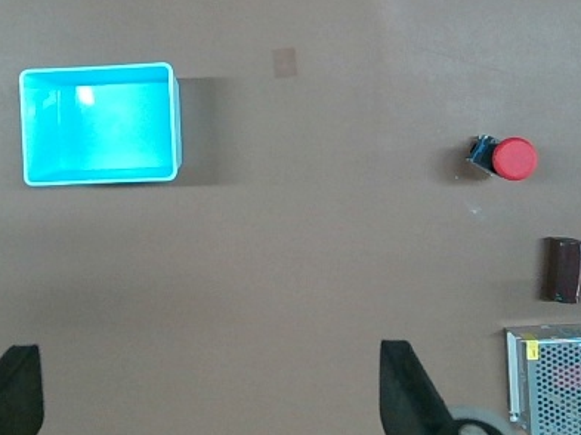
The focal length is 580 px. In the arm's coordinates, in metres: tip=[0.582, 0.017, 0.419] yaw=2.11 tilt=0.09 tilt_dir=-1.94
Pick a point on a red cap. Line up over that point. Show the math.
Red cap: pixel (516, 156)
Spot straight below the gripper: (264, 192)
Gap right in the image: about 0.226 m
Gap up in the image: about 0.036 m
Image right, in the arm's axes = (cos(yaw), sin(yaw)) = (cos(2.11), sin(2.11)) = (-0.513, 0.858)
Image up, in the arm's axes = (-sin(yaw), cos(yaw)) = (-0.858, -0.513)
Move = gap right * image right + gap up * image up = 0.226 * (-0.513, 0.858) + 0.036 * (-0.858, -0.513) = (-0.147, 0.175) m
Goal = tip + move = (0.582, 0.017) + (-0.147, 0.175) = (0.435, 0.192) m
Distance to move = sqrt((-0.147)^2 + 0.175^2) = 0.229 m
Already lined up (within 0.02 m)? 0.229 >= 0.02, so no
